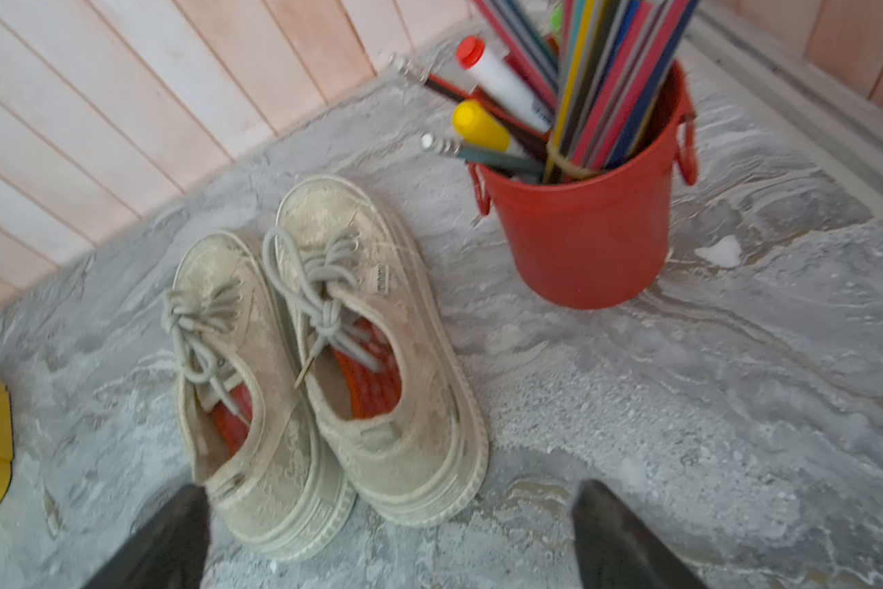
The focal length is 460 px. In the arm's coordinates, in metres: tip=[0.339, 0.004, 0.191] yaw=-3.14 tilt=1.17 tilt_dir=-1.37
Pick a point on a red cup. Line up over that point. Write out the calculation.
Red cup: pixel (593, 241)
Where the gripper would land: (554, 581)
Offset right in the image: about 0.057 m
Offset up in the image: about 0.120 m
Image right, in the arm's axes = (cos(yaw), sin(yaw)) = (cos(-3.14), sin(-3.14)) = (-1.000, -0.002)
Image up, in the arm's axes = (-sin(yaw), cos(yaw)) = (0.002, -1.000)
Move = offset right * image right + offset up * image up = 0.057 * (-1.000, -0.002) + 0.120 * (0.002, -1.000) = (-0.057, -0.120) m
New position = tip + move = (0.339, 0.004) + (-0.057, -0.120) = (0.282, -0.116) m
Distance to move = sqrt((-0.057)^2 + (-0.120)^2) = 0.133 m
Lined up to begin with (within 0.02 m)? 0.133 >= 0.02, so no
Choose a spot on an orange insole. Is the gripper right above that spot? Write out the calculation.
Orange insole: pixel (367, 387)
Where the gripper would land: (554, 581)
Offset right in the image: about -0.073 m
Offset up in the image: about 0.081 m
Image right, in the arm's axes = (cos(yaw), sin(yaw)) = (cos(-3.14), sin(-3.14)) = (-1.000, -0.002)
Image up, in the arm's axes = (-sin(yaw), cos(yaw)) = (0.002, -1.000)
Move = offset right * image right + offset up * image up = -0.073 * (-1.000, -0.002) + 0.081 * (0.002, -1.000) = (0.073, -0.081) m
New position = tip + move = (0.339, 0.004) + (0.073, -0.081) = (0.412, -0.077) m
Distance to move = sqrt(0.073^2 + (-0.081)^2) = 0.109 m
Lined up (within 0.02 m)? 0.109 >= 0.02, so no
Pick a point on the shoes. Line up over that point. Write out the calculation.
Shoes: pixel (333, 356)
Where the gripper would land: (554, 581)
Offset right in the image: about -0.090 m
Offset up in the image: about 0.096 m
Image right, in the arm's axes = (cos(yaw), sin(yaw)) = (cos(-3.14), sin(-3.14)) = (-1.000, -0.002)
Image up, in the arm's axes = (-sin(yaw), cos(yaw)) = (0.002, -1.000)
Move = offset right * image right + offset up * image up = -0.090 * (-1.000, -0.002) + 0.096 * (0.002, -1.000) = (0.090, -0.096) m
New position = tip + move = (0.339, 0.004) + (0.090, -0.096) = (0.429, -0.092) m
Distance to move = sqrt(0.090^2 + (-0.096)^2) = 0.132 m
Lined up to begin with (within 0.02 m)? 0.132 >= 0.02, so no
